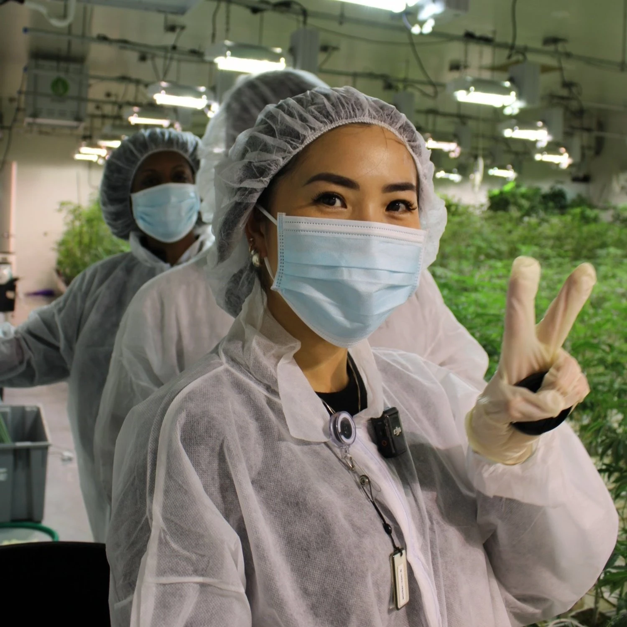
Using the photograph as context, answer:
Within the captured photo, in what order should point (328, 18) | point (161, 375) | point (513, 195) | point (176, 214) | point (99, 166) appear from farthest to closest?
point (99, 166) → point (513, 195) → point (328, 18) → point (176, 214) → point (161, 375)

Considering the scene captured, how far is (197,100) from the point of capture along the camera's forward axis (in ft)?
20.7

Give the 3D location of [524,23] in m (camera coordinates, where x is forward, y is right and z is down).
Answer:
(7.79, 2.41, -3.32)

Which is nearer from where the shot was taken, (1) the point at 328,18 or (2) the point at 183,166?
(2) the point at 183,166

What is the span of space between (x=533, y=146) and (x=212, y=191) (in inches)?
582

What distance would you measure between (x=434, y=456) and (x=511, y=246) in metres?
5.45

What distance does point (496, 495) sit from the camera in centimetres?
101

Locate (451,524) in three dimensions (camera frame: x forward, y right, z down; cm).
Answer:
(103, 21, 32)

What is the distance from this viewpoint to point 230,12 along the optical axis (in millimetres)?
7480

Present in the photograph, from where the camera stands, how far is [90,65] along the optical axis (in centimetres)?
1023

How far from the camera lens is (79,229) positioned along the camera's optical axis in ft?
30.0

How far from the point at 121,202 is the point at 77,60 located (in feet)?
28.0

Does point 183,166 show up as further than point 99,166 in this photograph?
No

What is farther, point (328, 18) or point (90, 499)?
point (328, 18)

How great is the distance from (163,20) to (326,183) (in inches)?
303

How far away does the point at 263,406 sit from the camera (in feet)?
3.14

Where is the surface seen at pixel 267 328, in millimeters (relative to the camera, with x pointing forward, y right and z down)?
(1060, -72, 24)

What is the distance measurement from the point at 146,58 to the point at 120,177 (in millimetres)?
7987

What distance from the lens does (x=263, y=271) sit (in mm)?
1134

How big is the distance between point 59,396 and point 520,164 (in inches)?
461

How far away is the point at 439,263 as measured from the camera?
6.09 m

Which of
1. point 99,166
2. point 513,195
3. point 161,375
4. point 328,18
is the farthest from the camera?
point 99,166

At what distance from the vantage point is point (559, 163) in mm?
12508
